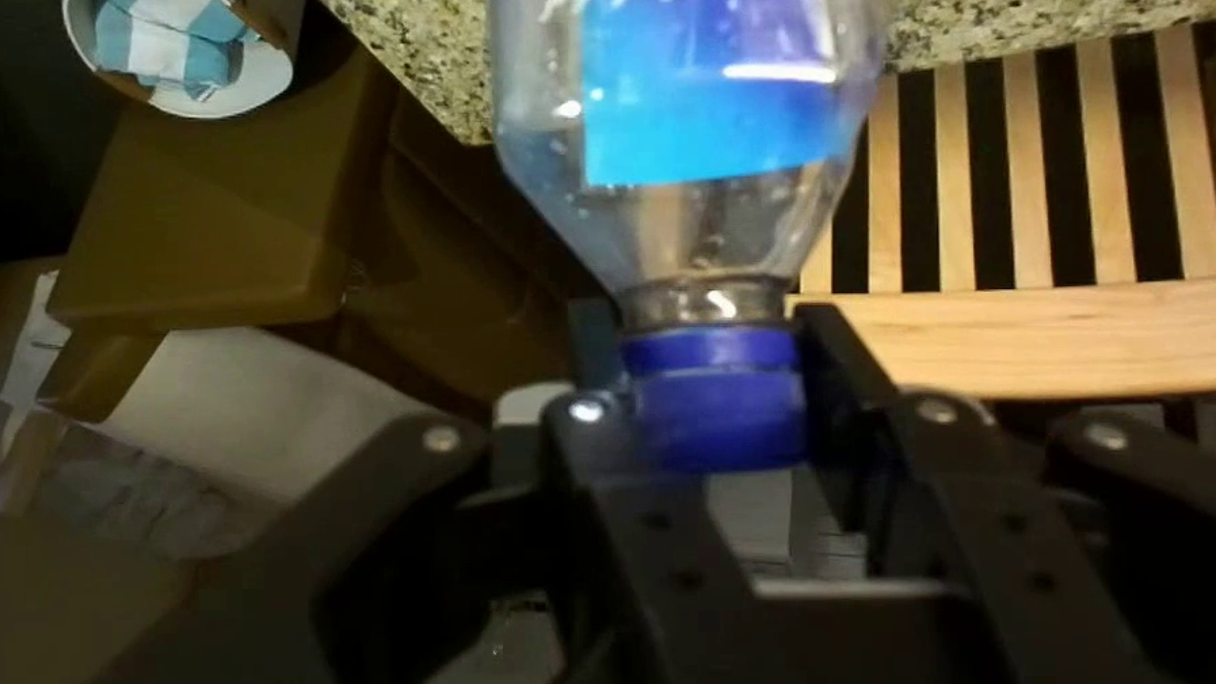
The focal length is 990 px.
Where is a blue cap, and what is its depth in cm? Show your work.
Position in the image: (720, 405)
Edges: (711, 327), (718, 470)
Size in the image = √((718 − 711)² + (470 − 327)²) = 143 px
Real size ≈ 2.2 cm
Depth = focal length × real size ÷ size in the image = 990 × 2.2 ÷ 143 = 15.2 cm
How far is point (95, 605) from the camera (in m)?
3.59
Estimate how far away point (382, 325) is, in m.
2.27
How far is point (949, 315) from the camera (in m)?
0.60
